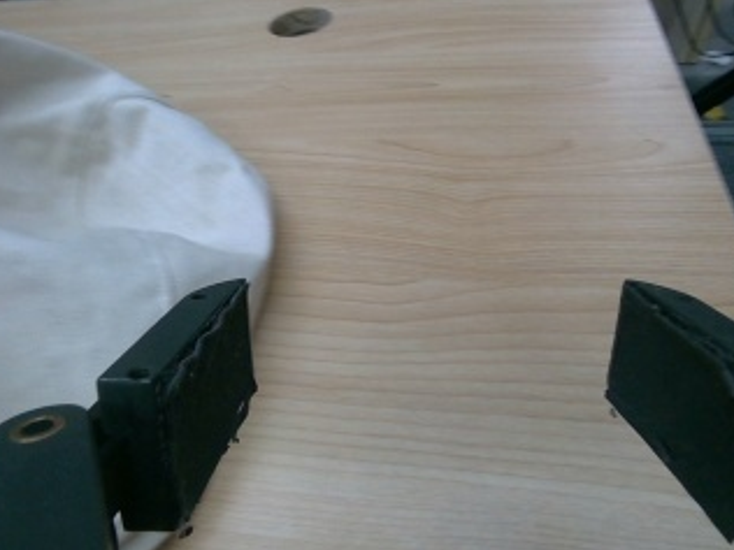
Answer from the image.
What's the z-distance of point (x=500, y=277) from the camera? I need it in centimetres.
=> 20.1 cm
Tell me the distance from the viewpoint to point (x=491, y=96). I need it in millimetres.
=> 286 mm
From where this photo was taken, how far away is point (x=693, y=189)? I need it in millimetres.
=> 217 mm
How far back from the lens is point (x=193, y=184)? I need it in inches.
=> 8.9 in
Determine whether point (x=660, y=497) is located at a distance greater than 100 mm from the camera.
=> Yes
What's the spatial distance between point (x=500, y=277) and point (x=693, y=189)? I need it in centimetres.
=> 10.0 cm
